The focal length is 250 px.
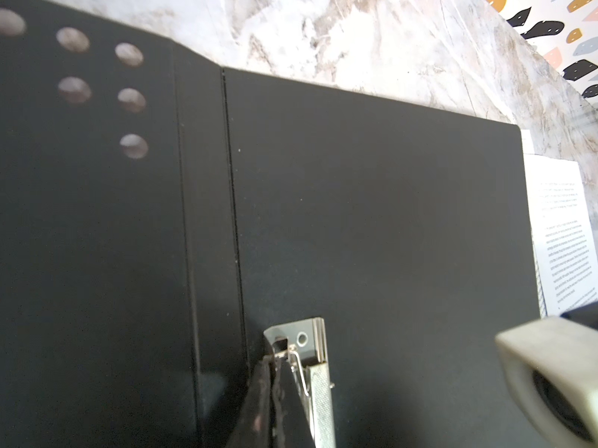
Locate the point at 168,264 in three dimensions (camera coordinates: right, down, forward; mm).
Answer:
(-44, 13, 80)

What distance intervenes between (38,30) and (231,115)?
0.061 metres

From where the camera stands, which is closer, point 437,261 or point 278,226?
point 278,226

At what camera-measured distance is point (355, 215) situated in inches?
5.26

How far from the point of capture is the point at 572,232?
337mm

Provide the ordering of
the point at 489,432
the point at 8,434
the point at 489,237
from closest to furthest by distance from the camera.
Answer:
1. the point at 8,434
2. the point at 489,432
3. the point at 489,237

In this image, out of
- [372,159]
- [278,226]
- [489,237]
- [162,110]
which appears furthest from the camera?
[489,237]

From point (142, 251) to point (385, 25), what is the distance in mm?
201

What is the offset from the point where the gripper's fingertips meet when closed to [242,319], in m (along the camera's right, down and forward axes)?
(-0.012, -0.021, 0.002)

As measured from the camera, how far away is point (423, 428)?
0.138 metres

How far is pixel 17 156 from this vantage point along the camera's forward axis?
0.206 ft

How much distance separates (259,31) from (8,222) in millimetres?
119

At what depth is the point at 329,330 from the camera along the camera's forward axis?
0.373 feet

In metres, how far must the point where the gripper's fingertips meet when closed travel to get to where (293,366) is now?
0.011

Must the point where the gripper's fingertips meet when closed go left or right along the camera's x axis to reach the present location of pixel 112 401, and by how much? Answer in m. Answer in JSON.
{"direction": "left", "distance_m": 0.046}

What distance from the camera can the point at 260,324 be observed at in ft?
0.316

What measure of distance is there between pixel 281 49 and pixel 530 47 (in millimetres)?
385

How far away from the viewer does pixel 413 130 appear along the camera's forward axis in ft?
0.569

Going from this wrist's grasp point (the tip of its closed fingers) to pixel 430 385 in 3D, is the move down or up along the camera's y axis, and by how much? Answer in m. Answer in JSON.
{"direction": "down", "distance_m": 0.031}

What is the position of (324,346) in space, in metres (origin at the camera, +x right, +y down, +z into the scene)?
(0.011, 0.051, 0.111)

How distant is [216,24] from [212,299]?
0.356 ft

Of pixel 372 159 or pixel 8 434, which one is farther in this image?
pixel 372 159

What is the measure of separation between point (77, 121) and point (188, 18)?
6.1 cm

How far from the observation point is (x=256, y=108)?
110mm

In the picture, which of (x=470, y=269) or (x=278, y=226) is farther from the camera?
(x=470, y=269)

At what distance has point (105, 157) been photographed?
2.94 inches

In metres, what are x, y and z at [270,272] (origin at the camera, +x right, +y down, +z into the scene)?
(-0.012, 0.019, 0.102)
